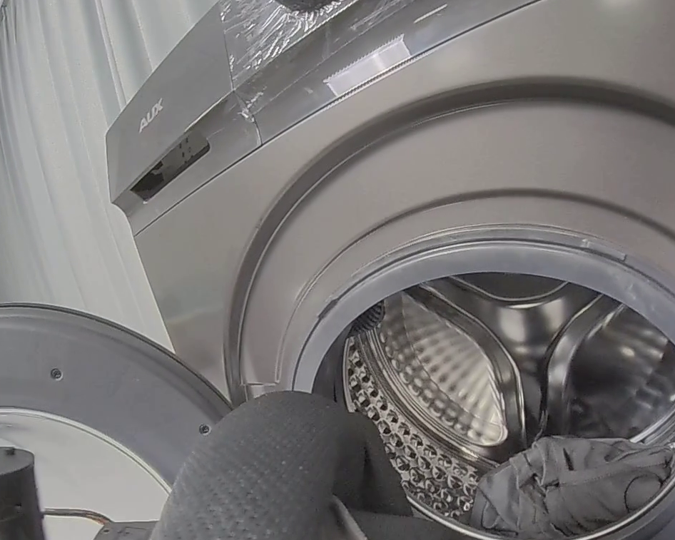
1. Where along the depth axis is pixel [561, 109], counting from the camera? Answer in inches.
5.9 inches
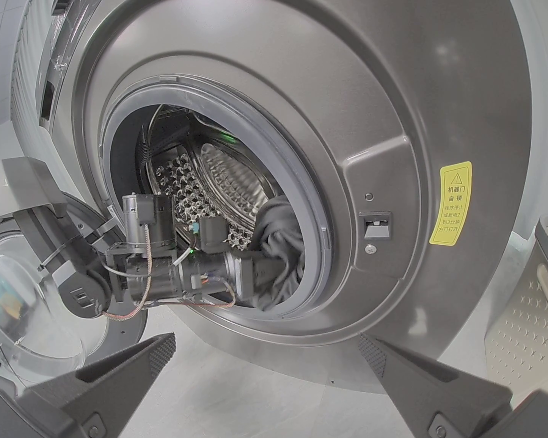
2. Where along the depth axis is pixel [361, 126], counting from the camera? Answer in inches.
3.9 inches
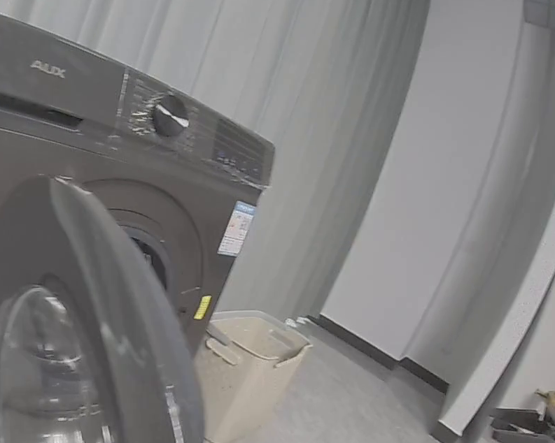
3. Where along the depth axis is pixel [352, 258], counting from the camera? Answer in inches.
115.4 inches
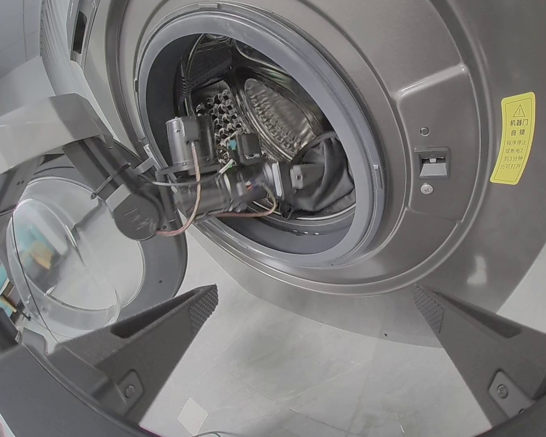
4. Where along the depth axis is pixel [337, 363], counting from the camera? Answer in inches.
17.1 inches
